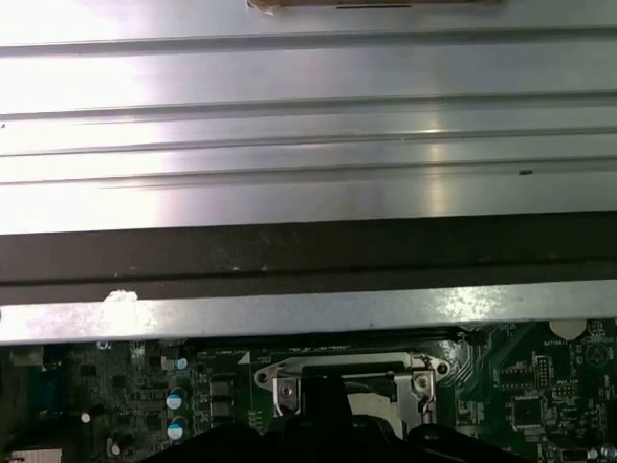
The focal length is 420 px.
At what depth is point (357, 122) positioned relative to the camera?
0.828ft

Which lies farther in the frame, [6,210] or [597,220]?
[6,210]

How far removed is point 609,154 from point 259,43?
0.751 ft

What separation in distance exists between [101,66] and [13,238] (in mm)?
213

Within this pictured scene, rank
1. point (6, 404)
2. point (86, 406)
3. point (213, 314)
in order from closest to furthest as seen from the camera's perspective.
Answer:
1. point (213, 314)
2. point (6, 404)
3. point (86, 406)

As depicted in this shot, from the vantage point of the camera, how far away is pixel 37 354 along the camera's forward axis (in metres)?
0.19

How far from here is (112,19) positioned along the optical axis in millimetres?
239

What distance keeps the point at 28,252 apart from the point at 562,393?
0.25 m

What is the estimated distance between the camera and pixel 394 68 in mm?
250

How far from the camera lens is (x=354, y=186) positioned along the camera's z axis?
25.8 cm

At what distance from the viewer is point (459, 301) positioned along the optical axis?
70 millimetres

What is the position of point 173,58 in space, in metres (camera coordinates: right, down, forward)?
(-0.080, -0.102, 0.242)

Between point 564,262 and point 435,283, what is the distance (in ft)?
0.07

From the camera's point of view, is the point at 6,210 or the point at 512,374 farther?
the point at 6,210

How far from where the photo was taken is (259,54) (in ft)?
0.80

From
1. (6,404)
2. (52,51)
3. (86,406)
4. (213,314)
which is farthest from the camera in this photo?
(52,51)

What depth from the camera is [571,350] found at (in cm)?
22.4

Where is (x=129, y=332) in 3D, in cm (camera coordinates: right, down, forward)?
(-3.0, 1.7, 6.8)

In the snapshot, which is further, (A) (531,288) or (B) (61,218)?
(B) (61,218)

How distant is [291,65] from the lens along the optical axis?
24.7 centimetres

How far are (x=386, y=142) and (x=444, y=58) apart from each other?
0.201ft

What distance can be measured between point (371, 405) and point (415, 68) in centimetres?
19.3

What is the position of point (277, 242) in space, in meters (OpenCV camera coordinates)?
(-0.005, 0.002, 0.068)
